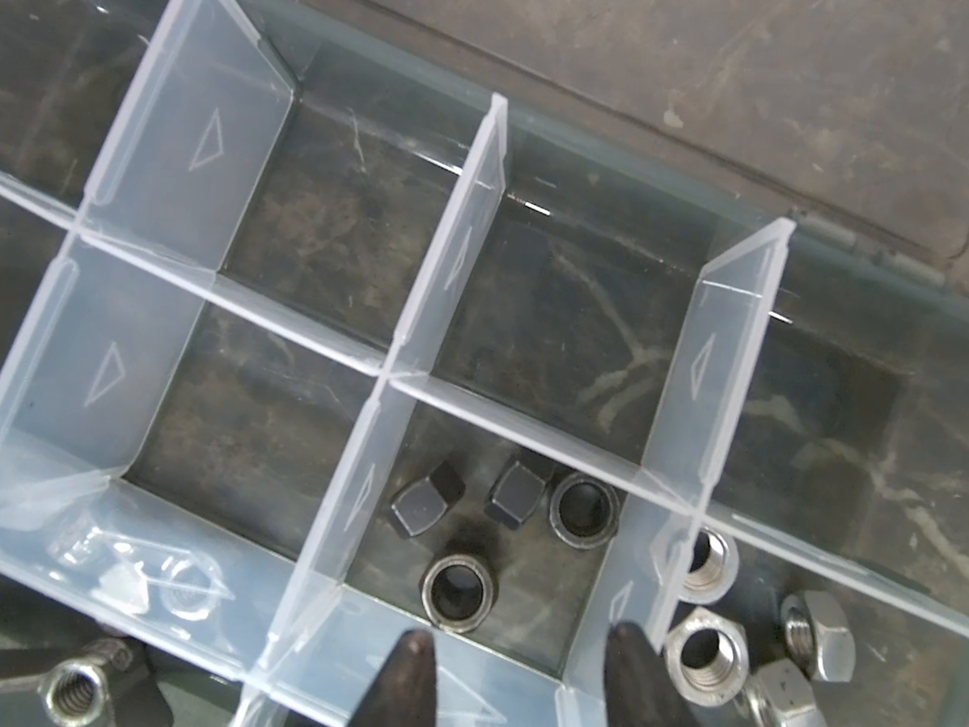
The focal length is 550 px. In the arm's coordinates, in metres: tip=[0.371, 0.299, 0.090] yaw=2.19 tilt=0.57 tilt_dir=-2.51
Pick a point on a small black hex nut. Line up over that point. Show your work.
Small black hex nut: pixel (433, 493)
Going straight down, the gripper lands at: (518, 543)
Gap right in the image ≈ -0.023 m
Gap up in the image ≈ 0.018 m
Image right, in the arm's axes = (cos(yaw), sin(yaw)) = (cos(2.19), sin(2.19)) = (-0.580, 0.814)
Image up, in the arm's axes = (-sin(yaw), cos(yaw)) = (-0.814, -0.580)
Move = gap right · image right + gap up · image up = -0.023 · (-0.580, 0.814) + 0.018 · (-0.814, -0.580) = (-0.001, -0.029) m
New position = tip + move = (0.371, 0.299) + (-0.001, -0.029) = (0.370, 0.270) m
Distance to move = √((-0.001)² + (-0.029)²) = 0.029 m
Lined up to begin with (within 0.02 m)? 0.029 ≥ 0.02, so no
